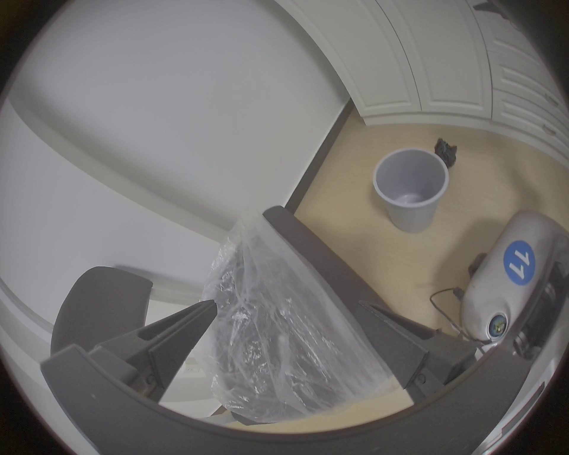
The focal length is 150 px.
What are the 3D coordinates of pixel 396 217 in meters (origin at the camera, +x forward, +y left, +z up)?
(0.453, -0.382, 0.034)

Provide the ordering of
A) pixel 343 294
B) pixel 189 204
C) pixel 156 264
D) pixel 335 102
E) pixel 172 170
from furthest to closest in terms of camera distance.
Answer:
pixel 335 102, pixel 189 204, pixel 172 170, pixel 156 264, pixel 343 294

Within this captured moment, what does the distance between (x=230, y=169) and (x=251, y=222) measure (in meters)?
0.444

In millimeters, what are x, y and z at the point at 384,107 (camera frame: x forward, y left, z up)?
(648, -586, 706)

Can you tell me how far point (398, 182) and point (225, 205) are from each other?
0.755 meters

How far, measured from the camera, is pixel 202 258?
17.13 inches

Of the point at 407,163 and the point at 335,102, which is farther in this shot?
the point at 335,102

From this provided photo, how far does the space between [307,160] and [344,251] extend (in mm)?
618

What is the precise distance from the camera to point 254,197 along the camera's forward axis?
789mm

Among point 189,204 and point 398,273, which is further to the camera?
point 189,204

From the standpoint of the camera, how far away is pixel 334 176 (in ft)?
2.907

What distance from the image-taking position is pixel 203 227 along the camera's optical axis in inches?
20.37

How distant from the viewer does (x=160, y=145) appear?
0.458 m

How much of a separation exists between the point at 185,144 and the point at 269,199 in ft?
1.643

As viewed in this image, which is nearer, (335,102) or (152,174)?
(152,174)

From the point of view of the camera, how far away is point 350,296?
16.8 cm

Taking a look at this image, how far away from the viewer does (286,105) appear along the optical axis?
0.721 m

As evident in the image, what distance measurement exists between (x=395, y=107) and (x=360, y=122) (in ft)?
1.124

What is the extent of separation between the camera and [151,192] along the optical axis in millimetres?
475

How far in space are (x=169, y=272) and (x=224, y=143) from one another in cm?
57.1

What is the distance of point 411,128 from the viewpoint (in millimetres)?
626

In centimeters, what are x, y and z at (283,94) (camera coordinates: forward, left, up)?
(68.5, 0.6, 73.9)

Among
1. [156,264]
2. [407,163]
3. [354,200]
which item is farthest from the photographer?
[354,200]
